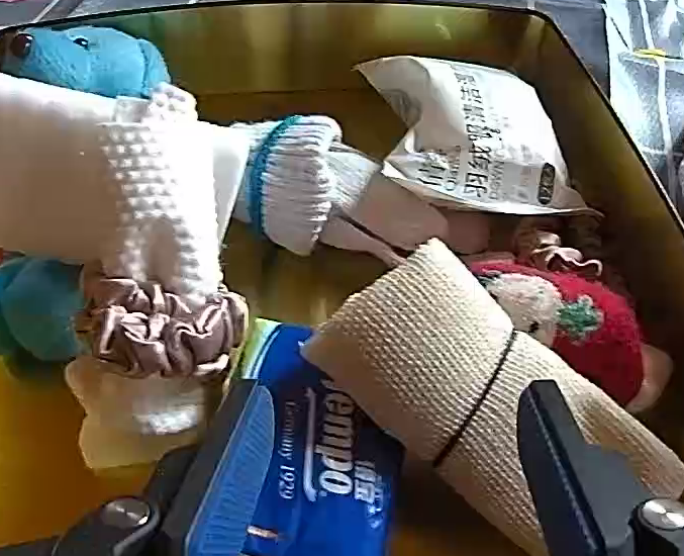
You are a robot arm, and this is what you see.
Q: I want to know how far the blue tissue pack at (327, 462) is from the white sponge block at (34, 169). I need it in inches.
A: around 4.7 in
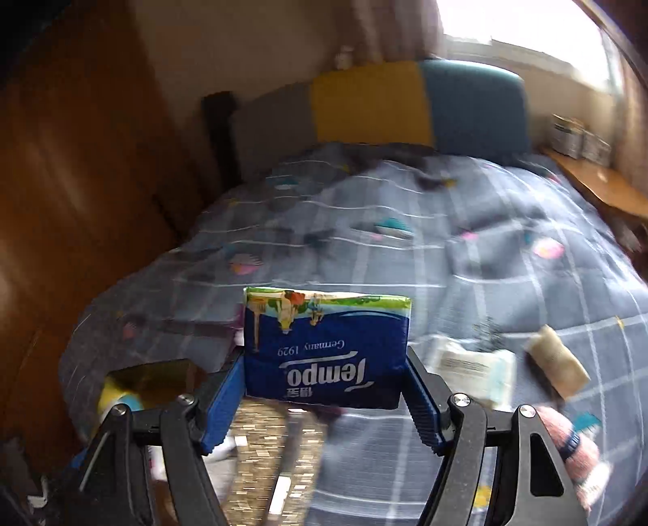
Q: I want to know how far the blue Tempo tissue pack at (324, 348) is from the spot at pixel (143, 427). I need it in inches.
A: around 2.9 in
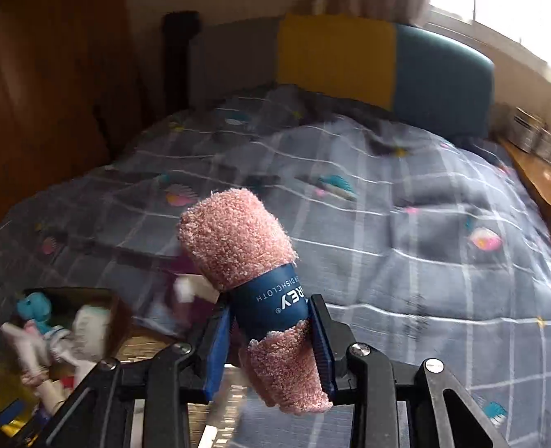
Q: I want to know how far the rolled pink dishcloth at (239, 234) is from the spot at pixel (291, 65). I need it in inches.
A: around 31.9 in
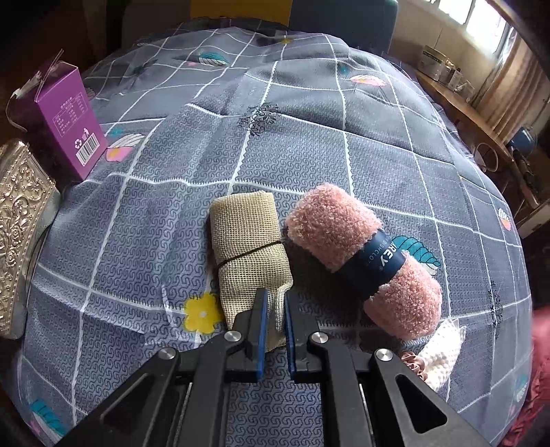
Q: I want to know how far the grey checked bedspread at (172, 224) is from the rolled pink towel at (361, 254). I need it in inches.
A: around 5.4 in
